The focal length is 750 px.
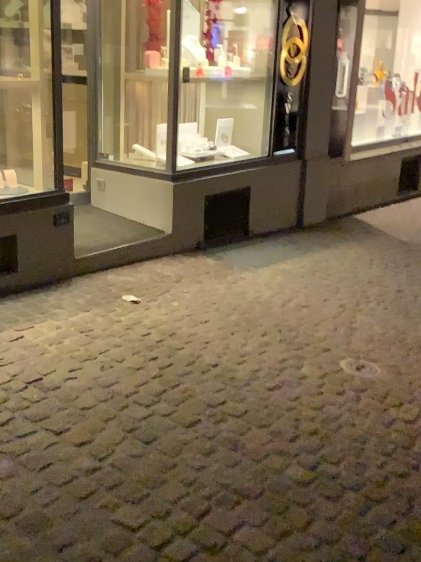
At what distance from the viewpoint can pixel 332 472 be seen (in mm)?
2719

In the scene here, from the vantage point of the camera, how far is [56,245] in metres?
4.43

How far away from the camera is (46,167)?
4316mm

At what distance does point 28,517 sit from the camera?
2.24 metres

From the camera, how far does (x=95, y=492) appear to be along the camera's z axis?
2.41 m

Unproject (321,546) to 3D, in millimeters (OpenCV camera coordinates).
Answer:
(332, 791, 2295)

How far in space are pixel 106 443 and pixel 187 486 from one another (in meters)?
0.37

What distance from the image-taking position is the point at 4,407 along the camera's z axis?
287cm

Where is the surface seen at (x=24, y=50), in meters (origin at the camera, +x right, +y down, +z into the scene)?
(-1.07, -1.33, 4.25)

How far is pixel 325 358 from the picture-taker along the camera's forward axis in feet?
12.3

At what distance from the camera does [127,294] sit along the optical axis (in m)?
4.31

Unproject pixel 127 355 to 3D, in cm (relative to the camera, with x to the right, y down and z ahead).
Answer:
(-39, 35, 352)

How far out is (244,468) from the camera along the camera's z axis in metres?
2.67
